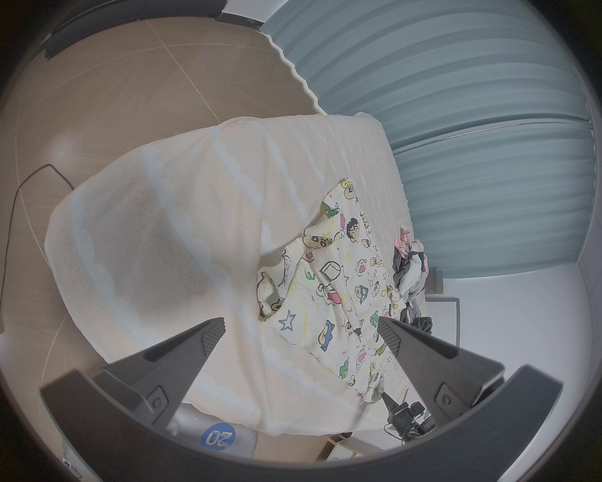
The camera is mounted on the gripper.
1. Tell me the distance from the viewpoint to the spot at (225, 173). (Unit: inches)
6.0 inches or so.
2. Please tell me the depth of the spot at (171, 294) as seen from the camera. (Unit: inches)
4.1 inches from the camera.
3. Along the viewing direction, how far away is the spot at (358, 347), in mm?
Its depth is about 287 millimeters.
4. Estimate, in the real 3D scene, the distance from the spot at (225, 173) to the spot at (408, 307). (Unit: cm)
I'd say 91.9 centimeters.
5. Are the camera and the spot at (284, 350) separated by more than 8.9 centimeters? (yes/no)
yes
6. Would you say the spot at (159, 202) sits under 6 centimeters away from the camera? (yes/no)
no
